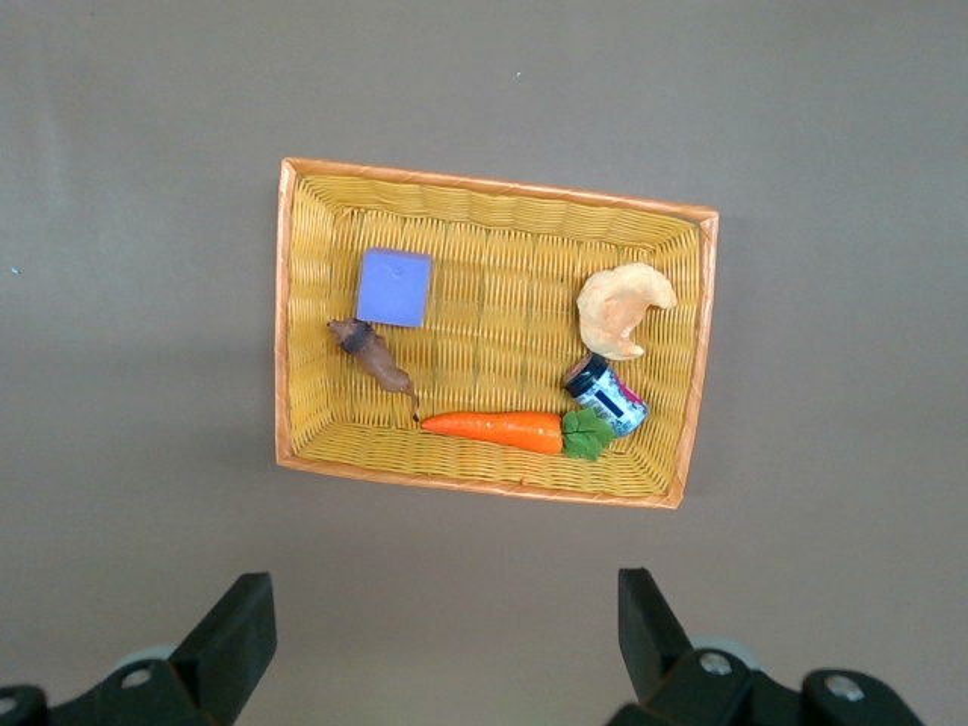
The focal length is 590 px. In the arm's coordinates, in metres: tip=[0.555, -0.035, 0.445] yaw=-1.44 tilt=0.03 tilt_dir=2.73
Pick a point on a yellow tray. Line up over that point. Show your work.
Yellow tray: at (493, 197)
Spot straight below the gripper: (480, 362)
Offset right in the picture ≈ 0.015 m
Offset up in the picture ≈ 0.154 m
Picture right, in the arm's axes = (cos(yaw), sin(yaw)) = (cos(-1.44), sin(-1.44)) = (0.130, -0.991)
Picture up, in the arm's axes = (-sin(yaw), cos(yaw)) = (0.991, 0.130)
Move = offset right × picture right + offset up × picture up = 0.015 × (0.130, -0.991) + 0.154 × (0.991, 0.130) = (0.155, 0.005) m
Target = tip + move = (0.555, -0.035) + (0.155, 0.005) = (0.710, -0.030) m
Distance to move = √(0.155² + 0.005²) = 0.155 m
Lined up before the move (within 0.02 m)? 0.155 ≥ 0.02, so no
